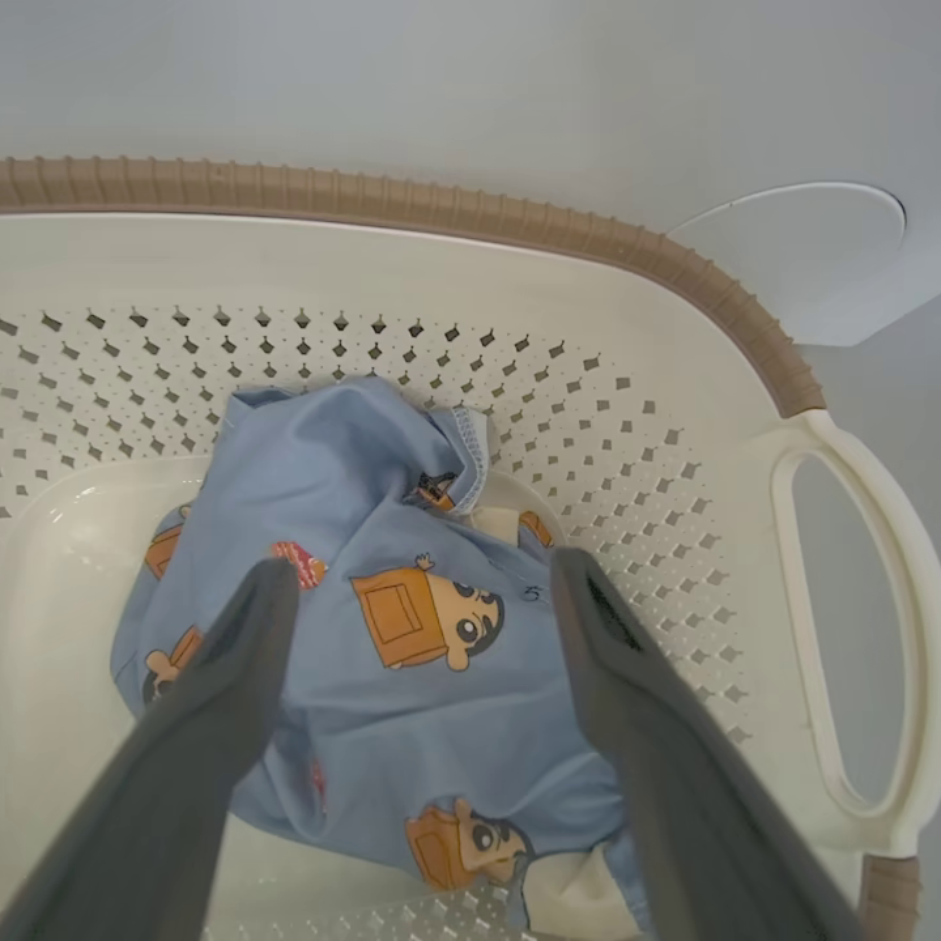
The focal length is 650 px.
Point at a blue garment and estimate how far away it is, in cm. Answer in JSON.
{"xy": [429, 773], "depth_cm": 21.6}
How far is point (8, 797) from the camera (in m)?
0.237
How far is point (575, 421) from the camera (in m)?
0.253
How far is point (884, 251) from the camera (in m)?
0.268
